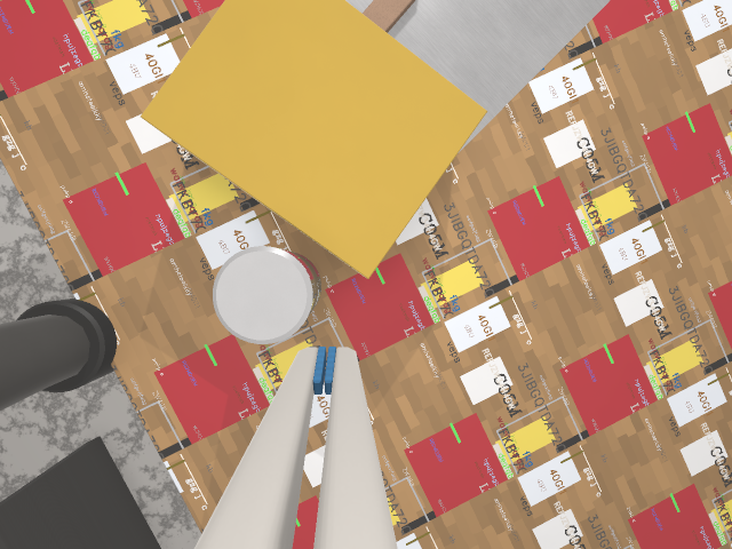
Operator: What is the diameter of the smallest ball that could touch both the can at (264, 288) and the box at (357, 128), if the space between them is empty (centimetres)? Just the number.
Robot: 1.9
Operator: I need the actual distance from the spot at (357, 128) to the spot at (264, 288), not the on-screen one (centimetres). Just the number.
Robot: 14.9
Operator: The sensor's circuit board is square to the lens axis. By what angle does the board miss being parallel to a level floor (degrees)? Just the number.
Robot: 4
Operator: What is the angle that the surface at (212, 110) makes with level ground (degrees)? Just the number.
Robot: 0
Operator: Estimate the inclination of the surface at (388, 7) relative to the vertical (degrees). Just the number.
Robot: 90
